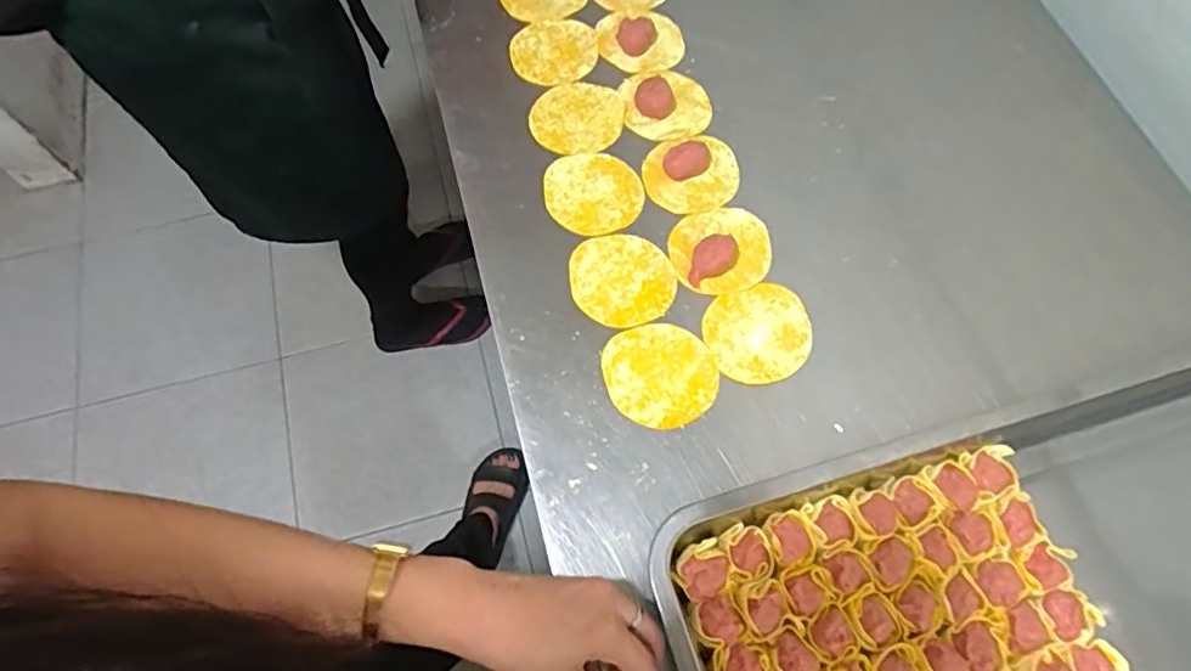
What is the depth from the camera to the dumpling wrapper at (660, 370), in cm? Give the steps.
Edges: (601, 377), (720, 377)
True size across the view ≈ 9.0 cm
Size in pixels = 720 - 601 = 119 px
Focal length ≈ 680 px
Depth = focal length · true size / size in pixels = 680 · 9.0 / 119 = 51.4 cm
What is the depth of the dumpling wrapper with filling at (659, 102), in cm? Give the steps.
Edges: (624, 107), (712, 108)
True size across the view ≈ 8.0 cm
Size in pixels = √((712 - 624)² + (108 - 107)²) = 88 px
Depth = focal length · true size / size in pixels = 680 · 8.0 / 88 = 61.8 cm
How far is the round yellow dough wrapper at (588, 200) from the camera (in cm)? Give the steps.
Edges: (543, 195), (645, 195)
True size across the view ≈ 8.9 cm
Size in pixels = 645 - 543 = 102 px
Depth = focal length · true size / size in pixels = 680 · 8.9 / 102 = 59.3 cm
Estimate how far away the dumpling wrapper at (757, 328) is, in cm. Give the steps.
Edges: (701, 332), (812, 332)
True size across the view ≈ 8.7 cm
Size in pixels = 812 - 701 = 111 px
Depth = focal length · true size / size in pixels = 680 · 8.7 / 111 = 53.3 cm
